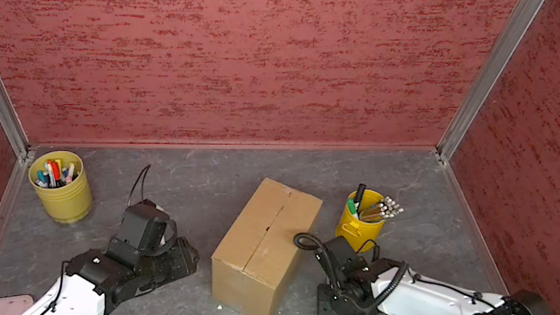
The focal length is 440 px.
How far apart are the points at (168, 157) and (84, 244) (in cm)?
32.6
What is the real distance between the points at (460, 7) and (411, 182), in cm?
43.2
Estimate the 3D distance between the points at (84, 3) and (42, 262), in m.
0.575
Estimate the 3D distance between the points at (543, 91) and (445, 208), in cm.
33.6
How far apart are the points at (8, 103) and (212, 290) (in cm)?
72.0
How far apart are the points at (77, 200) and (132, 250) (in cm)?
40.5
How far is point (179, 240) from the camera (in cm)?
74.0
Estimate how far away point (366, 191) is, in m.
0.990
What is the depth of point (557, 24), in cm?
88.3
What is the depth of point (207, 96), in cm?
112.9
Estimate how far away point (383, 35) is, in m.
0.996
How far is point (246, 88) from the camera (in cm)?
110.7
